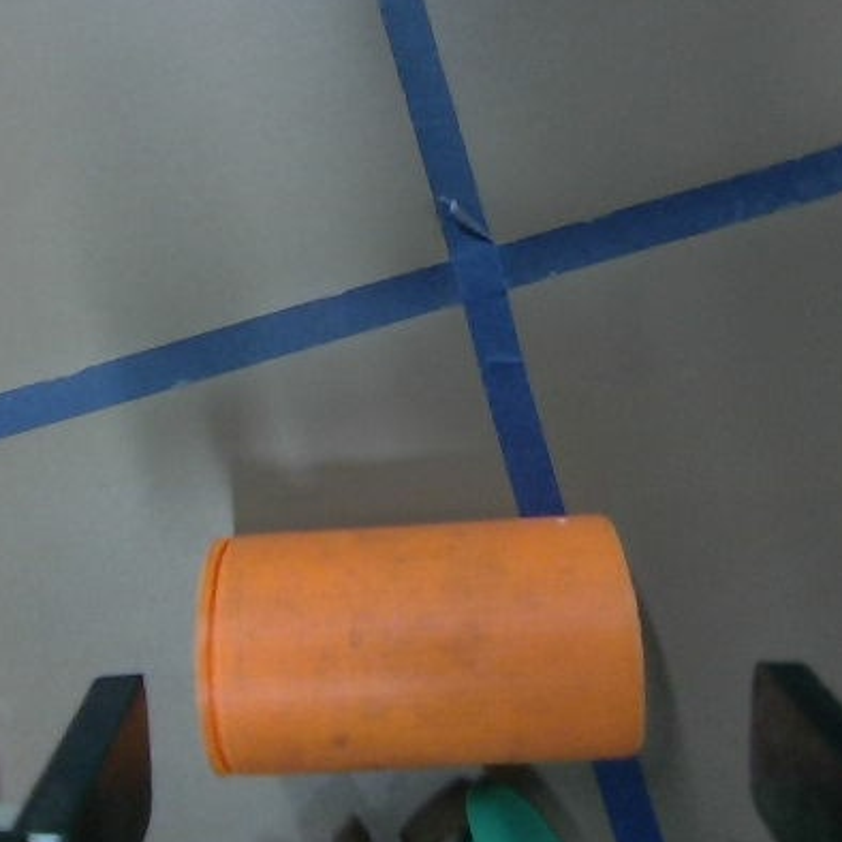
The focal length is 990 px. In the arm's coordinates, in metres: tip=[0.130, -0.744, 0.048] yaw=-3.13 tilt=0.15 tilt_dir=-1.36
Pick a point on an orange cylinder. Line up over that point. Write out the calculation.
Orange cylinder: pixel (422, 644)
Spot straight below the gripper: (437, 656)
Gap right in the picture: about -0.002 m
Gap up in the picture: about 0.002 m
Picture right, in the arm's axes = (cos(yaw), sin(yaw)) = (cos(-3.13), sin(-3.13)) = (-1.000, -0.012)
Picture up, in the arm's axes = (-sin(yaw), cos(yaw)) = (0.012, -1.000)
Move = gap right * picture right + gap up * picture up = -0.002 * (-1.000, -0.012) + 0.002 * (0.012, -1.000) = (0.002, -0.002) m
Goal = tip + move = (0.130, -0.744) + (0.002, -0.002) = (0.132, -0.746) m
Length of the move = sqrt(0.002^2 + (-0.002)^2) = 0.003 m
Lined up already (within 0.02 m)? 0.003 < 0.02, so yes
